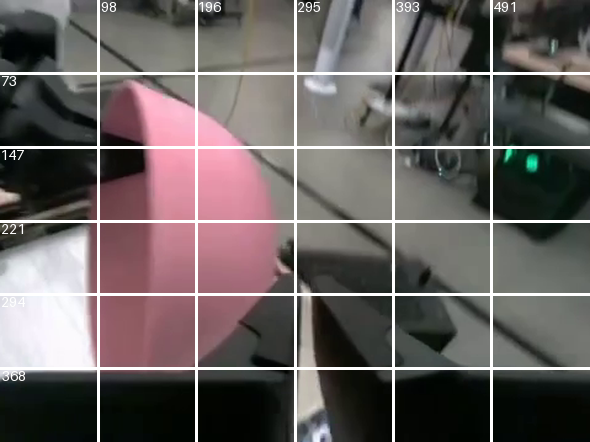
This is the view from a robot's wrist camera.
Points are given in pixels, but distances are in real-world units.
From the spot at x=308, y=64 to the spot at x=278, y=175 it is 2.16 m.
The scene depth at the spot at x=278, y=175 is 2.37 m.
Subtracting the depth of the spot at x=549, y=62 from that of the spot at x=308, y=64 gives 1.86 m.
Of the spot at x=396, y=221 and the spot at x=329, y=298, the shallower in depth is the spot at x=329, y=298.
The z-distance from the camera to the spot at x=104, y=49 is 3.28 m.
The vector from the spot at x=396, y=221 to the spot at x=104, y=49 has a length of 2.85 m.
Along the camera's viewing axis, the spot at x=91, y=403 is 0.03 m out.
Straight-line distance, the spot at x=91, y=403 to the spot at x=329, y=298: 0.06 m.
